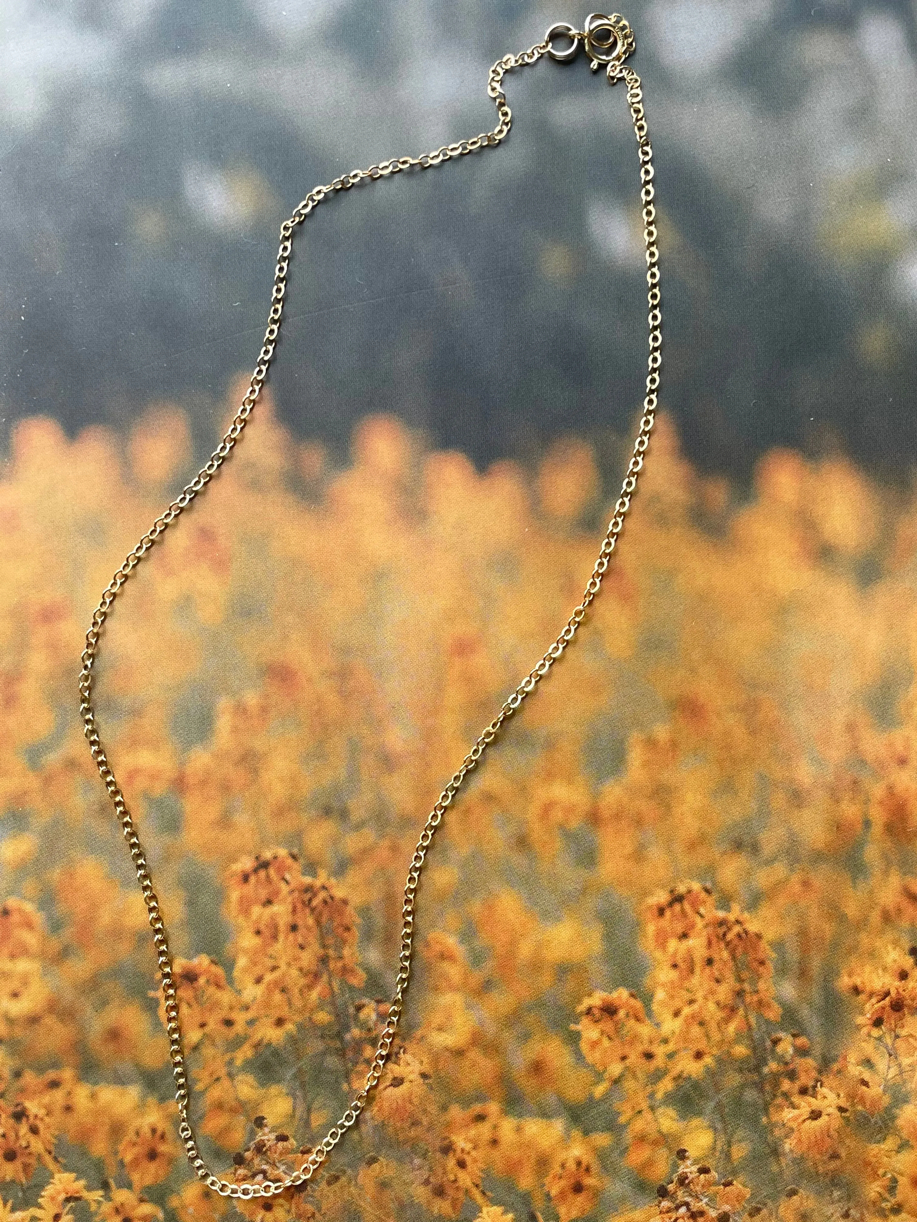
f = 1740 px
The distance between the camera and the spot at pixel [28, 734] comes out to 261 mm.
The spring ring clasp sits 281 mm from the camera.
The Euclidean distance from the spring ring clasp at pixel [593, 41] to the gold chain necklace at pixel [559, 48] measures 6 mm.
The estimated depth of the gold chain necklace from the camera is 282 mm.
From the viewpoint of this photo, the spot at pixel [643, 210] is 277 mm away.
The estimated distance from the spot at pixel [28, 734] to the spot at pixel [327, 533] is 54 mm.
